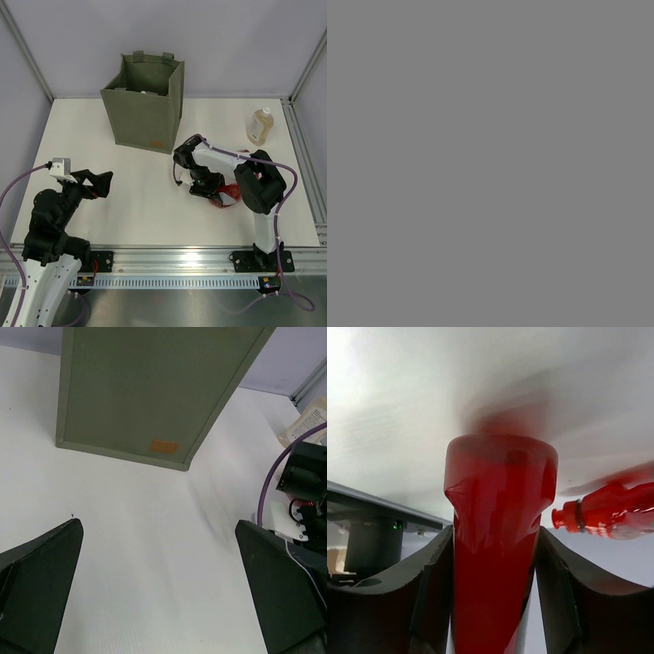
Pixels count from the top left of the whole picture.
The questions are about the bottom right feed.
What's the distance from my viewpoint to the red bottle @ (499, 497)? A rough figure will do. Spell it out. One hundred three millimetres.
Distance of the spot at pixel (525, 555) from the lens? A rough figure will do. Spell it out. One hundred twelve millimetres.
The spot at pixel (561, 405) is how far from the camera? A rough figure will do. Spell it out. One hundred twenty-three millimetres.
